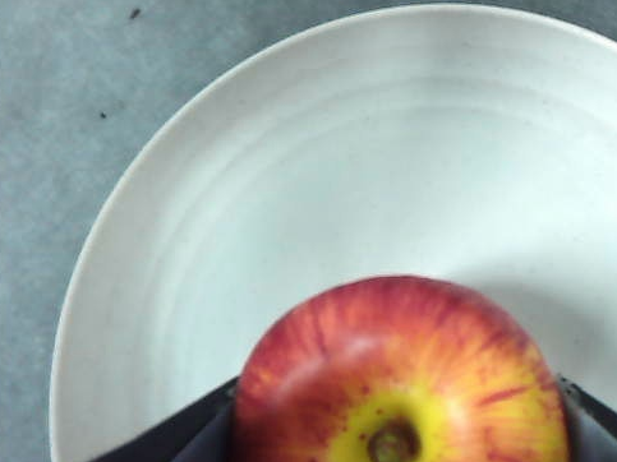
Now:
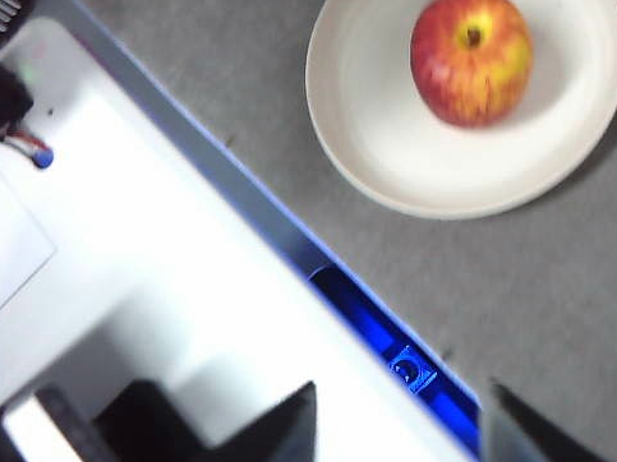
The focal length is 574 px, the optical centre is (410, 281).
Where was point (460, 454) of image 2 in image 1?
out of view
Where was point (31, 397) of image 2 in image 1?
out of view
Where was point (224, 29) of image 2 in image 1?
out of view
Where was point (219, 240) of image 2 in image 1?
out of view
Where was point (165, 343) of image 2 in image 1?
out of view
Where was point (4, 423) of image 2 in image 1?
out of view
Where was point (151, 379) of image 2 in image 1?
out of view
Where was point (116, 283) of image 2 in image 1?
out of view
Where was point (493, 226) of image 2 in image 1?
out of view
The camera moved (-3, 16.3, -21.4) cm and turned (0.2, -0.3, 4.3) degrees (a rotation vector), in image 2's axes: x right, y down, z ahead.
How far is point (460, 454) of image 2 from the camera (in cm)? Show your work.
Match in image 1: out of view, so can't triangulate
Depth ≈ 35.4 cm
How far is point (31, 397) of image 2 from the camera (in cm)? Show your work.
Match in image 1: out of view, so can't triangulate
Depth ≈ 29.9 cm
